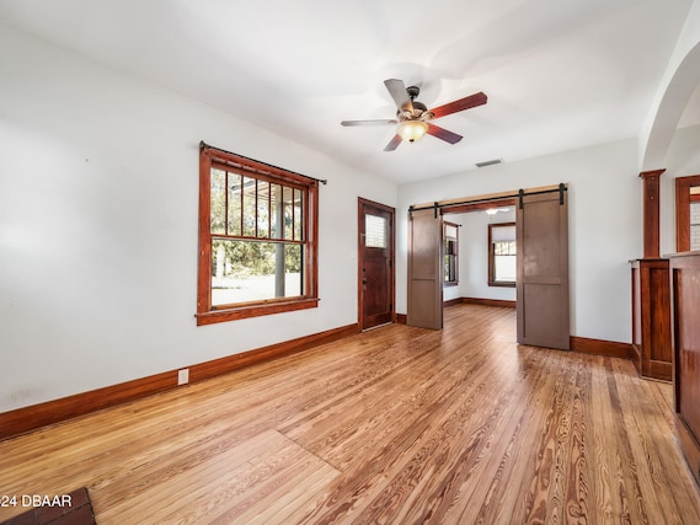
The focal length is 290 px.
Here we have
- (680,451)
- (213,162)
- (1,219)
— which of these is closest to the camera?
(680,451)

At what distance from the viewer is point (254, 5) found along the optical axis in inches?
73.5

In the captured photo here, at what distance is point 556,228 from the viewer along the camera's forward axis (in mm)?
3815

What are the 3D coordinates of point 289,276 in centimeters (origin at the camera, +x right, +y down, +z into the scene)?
(-80, 19, 402)

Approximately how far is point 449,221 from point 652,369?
211 inches

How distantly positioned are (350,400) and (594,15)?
10.7ft

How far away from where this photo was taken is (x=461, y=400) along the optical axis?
2.39m

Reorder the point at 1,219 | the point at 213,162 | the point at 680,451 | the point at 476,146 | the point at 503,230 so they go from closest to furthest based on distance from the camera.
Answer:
the point at 680,451 → the point at 1,219 → the point at 213,162 → the point at 476,146 → the point at 503,230

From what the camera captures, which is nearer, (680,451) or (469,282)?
(680,451)

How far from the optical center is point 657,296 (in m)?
2.71

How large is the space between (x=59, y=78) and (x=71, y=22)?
43 centimetres

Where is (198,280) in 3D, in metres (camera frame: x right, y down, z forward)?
(-1.49, 0.18, 2.97)

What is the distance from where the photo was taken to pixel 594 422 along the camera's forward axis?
6.55 ft

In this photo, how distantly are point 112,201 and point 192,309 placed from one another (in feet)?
3.71

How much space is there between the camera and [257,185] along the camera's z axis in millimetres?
3536

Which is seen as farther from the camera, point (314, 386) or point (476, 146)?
point (476, 146)

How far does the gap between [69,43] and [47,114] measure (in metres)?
0.57

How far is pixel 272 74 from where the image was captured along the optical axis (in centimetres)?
252

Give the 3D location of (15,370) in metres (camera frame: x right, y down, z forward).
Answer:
(-2.25, 0.73, 2.09)

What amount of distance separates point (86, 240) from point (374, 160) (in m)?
3.46

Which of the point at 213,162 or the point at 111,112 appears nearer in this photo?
the point at 111,112

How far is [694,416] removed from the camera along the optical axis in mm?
1436

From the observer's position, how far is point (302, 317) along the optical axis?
12.9ft
